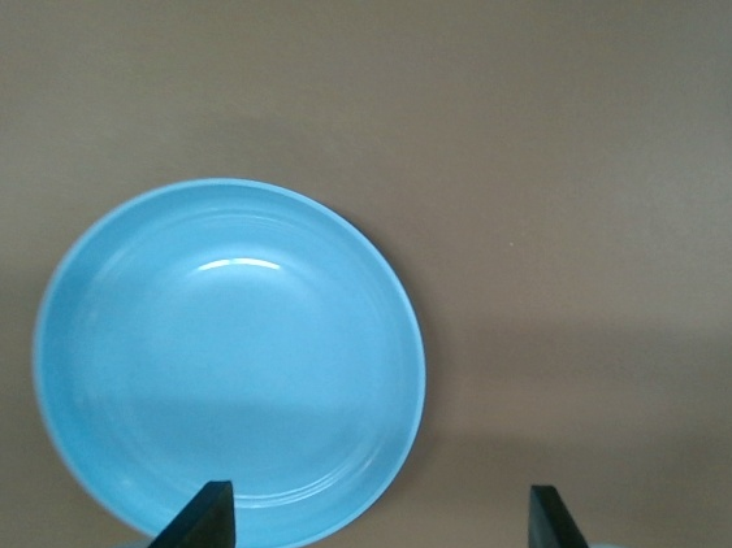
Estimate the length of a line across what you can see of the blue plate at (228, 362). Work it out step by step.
Actual size: about 20.3 cm
Edges: (36, 321), (423, 408)
Apparent size = sqrt((423 - 36)^2 + (408 - 321)^2) = 397 px
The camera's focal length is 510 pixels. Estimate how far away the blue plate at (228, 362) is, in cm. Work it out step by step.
Distance from the camera = focal length * actual size / apparent size = 510 * 20.3 / 397 = 26.1 cm
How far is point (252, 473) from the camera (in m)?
0.282
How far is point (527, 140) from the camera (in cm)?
26.4
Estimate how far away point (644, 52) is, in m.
0.258
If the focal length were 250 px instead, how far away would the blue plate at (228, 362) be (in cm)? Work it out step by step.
Distance from the camera = focal length * actual size / apparent size = 250 * 20.3 / 397 = 12.8 cm
